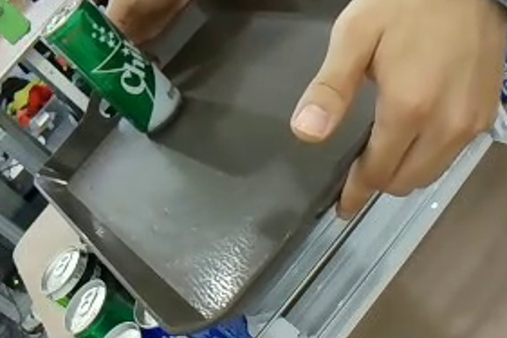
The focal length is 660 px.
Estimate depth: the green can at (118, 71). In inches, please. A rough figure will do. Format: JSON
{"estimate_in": 21}
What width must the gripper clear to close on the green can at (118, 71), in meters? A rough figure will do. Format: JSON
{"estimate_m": 0.05}
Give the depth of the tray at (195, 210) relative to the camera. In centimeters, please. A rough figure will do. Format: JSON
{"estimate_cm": 48}
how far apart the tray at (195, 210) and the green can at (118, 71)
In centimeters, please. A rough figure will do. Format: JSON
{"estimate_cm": 15}
